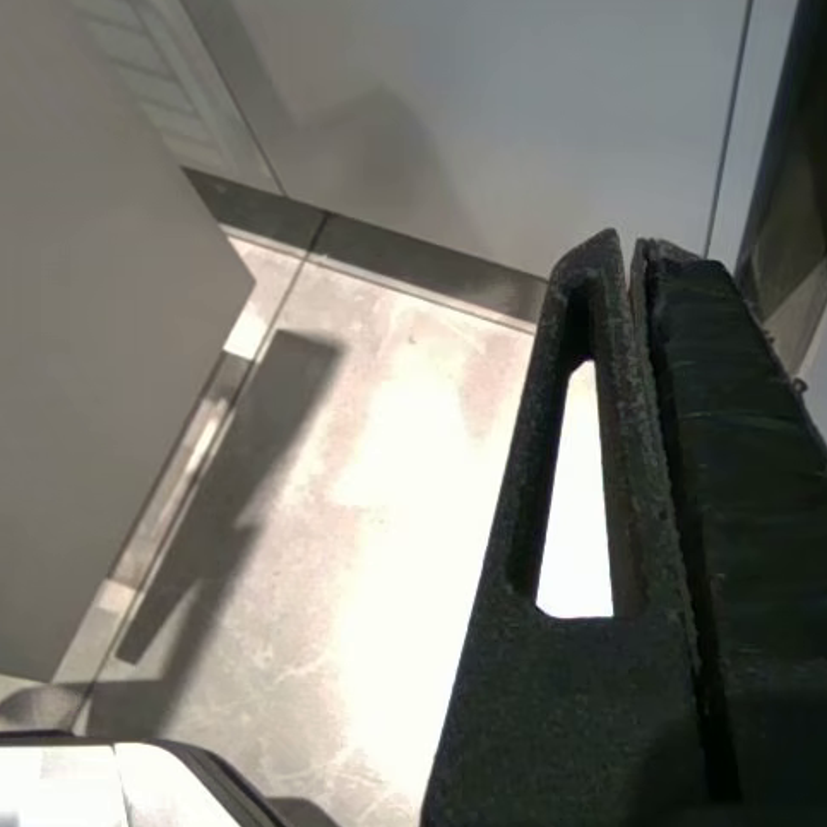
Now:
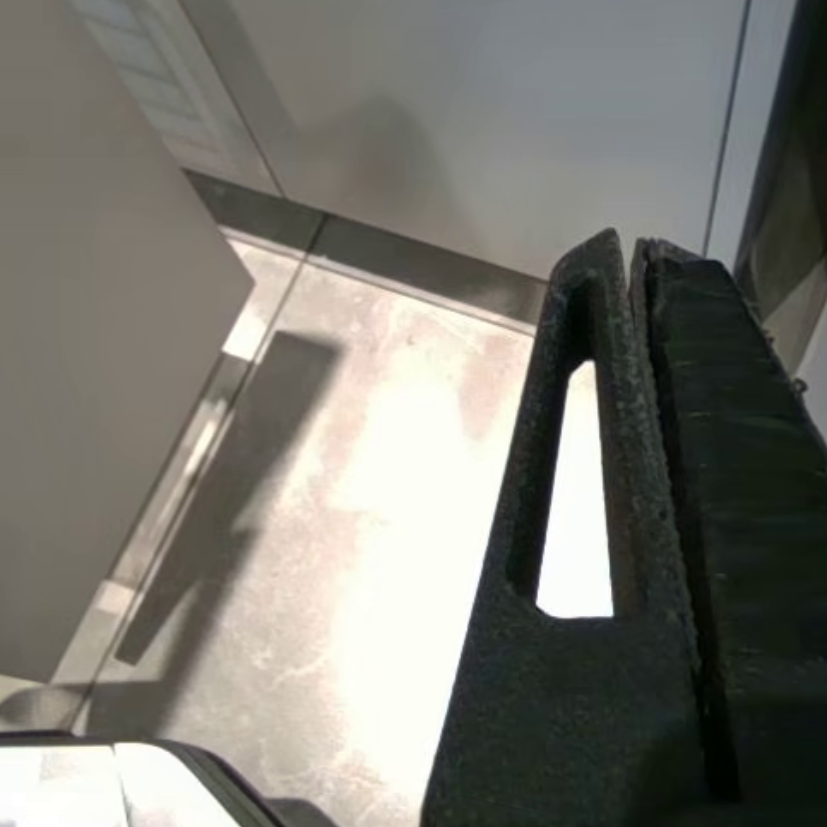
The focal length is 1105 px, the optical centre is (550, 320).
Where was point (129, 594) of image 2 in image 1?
[130, 594]
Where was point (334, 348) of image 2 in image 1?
[335, 347]
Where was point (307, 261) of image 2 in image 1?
[308, 259]
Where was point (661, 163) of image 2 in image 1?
[663, 162]
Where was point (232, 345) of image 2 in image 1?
[232, 343]
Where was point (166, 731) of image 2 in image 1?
[167, 731]
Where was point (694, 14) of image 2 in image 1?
[696, 12]
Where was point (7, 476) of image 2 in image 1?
[8, 475]
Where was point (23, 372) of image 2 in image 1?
[23, 371]
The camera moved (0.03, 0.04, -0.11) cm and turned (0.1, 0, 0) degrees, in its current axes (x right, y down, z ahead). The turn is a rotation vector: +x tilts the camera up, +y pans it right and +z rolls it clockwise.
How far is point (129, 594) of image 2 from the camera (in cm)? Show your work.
Match in image 1: (130, 594)
Lens distortion: small
With the camera's turn undone = (130, 594) rotated by (-0.1, 0, 0) degrees = (130, 596)
Shift in y = 596 − 594 = 2 px, too small to triangulate
Estimated depth ≈ 79.4 cm
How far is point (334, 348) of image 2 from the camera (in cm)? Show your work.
Match in image 1: (335, 347)
Lens distortion: small
With the camera's turn undone = (335, 347) rotated by (-0.1, 0, 0) degrees = (335, 349)
Shift in x = 335 − 334 = 1 px, too small to triangulate
Estimated depth ≈ 84.7 cm
